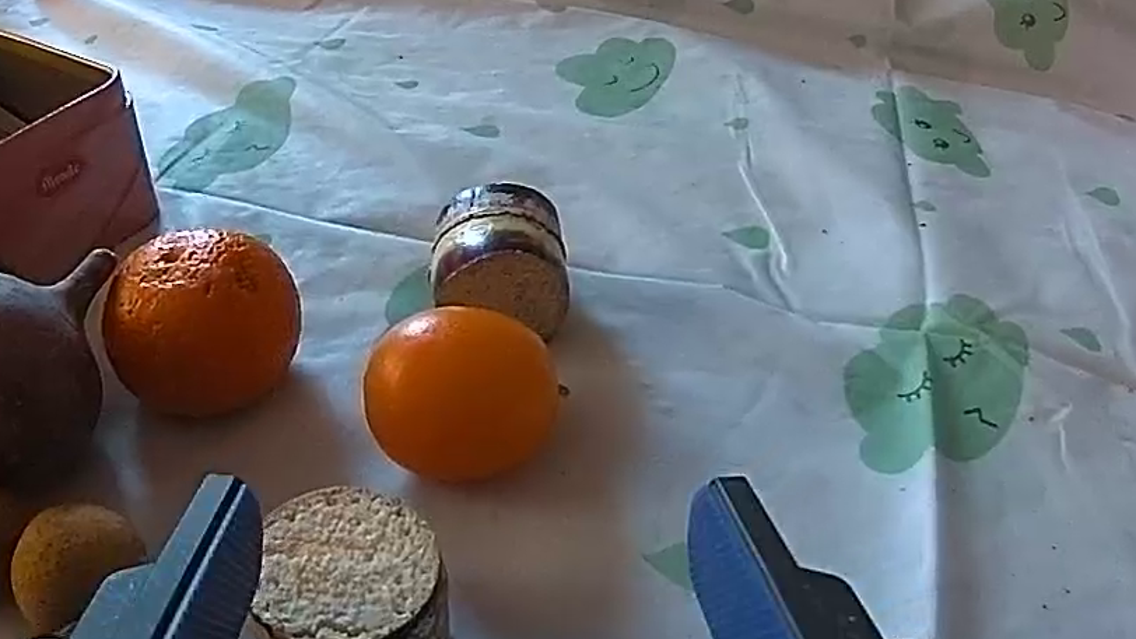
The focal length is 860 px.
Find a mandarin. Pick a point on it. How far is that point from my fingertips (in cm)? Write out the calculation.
Where the fingertips would meet: at (477, 503), depth ~ 12.9 cm
Mandarin: at (199, 316), depth ~ 17.5 cm
Ahead = object depth - fingertip depth = 17.5 - 12.9 = 4.6 cm
Right of the fingertips ~ -5.8 cm
Down from the fingertips ~ -2.6 cm
Total distance = sqrt(ahead**2 + right**2 + down**2) = sqrt(4.6**2 + (-5.8)**2 + (-2.6)**2) = 7.8 cm
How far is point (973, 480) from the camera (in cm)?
16.1
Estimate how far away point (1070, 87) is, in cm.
30.7
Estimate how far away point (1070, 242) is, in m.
0.232
